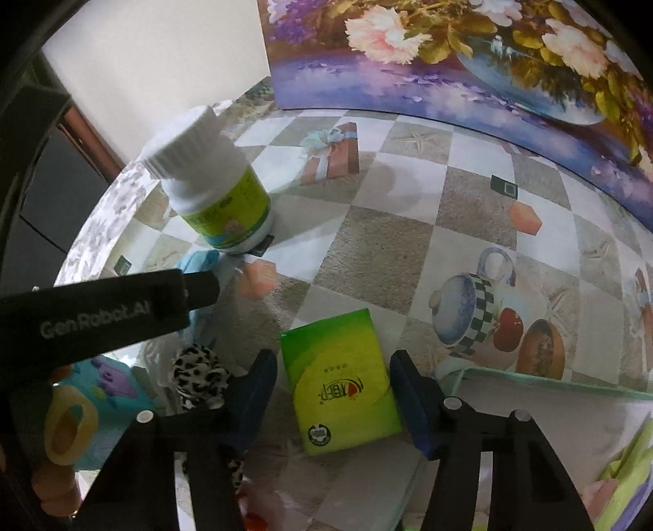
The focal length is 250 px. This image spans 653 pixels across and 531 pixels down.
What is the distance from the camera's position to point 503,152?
0.572 feet

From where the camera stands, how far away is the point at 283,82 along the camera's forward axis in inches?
9.41

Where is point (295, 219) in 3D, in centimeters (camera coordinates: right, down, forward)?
(-2.7, -5.2, 18.4)

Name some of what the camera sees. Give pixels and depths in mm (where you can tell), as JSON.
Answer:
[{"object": "flower painting", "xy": [469, 61]}, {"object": "teal toy", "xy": [110, 388]}, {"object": "green tissue pack", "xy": [340, 381], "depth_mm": 108}]

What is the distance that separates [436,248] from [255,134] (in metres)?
0.26

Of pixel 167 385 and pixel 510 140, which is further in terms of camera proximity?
pixel 510 140

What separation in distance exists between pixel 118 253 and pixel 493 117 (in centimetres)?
43.2

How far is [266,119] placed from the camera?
0.901ft

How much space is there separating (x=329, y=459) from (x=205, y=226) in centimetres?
15.8

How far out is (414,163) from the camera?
184 millimetres

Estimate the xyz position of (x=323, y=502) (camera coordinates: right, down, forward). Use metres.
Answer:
(-0.004, 0.120, 0.102)

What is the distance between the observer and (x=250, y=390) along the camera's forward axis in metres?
0.08

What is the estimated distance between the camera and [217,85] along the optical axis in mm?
345

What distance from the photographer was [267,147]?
0.24 meters

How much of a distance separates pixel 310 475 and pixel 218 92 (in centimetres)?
60.7

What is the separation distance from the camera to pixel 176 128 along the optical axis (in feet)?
0.32

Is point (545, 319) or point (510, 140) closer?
point (545, 319)

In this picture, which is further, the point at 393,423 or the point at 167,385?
the point at 167,385
